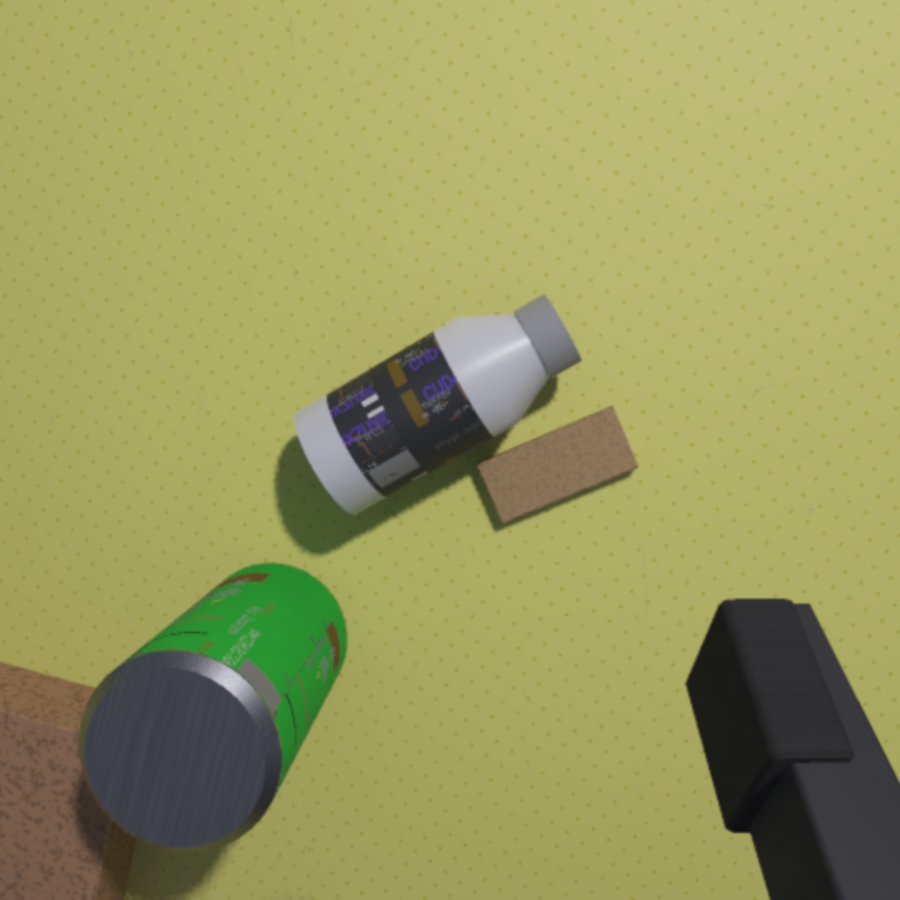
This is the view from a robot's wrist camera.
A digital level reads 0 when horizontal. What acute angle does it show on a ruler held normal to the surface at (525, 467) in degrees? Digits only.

90

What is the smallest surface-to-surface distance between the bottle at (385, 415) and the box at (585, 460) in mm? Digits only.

12

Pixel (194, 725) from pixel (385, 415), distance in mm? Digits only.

127

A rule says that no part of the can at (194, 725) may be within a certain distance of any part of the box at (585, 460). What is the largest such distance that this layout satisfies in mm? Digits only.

79

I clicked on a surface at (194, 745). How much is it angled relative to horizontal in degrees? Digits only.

0

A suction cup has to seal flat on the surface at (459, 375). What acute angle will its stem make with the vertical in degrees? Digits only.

9

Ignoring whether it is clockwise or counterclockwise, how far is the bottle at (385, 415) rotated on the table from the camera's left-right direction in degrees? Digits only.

30

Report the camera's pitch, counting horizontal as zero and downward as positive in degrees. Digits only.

83

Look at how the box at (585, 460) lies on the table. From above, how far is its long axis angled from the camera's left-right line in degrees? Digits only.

24

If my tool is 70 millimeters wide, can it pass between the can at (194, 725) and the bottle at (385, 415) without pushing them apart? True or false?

False

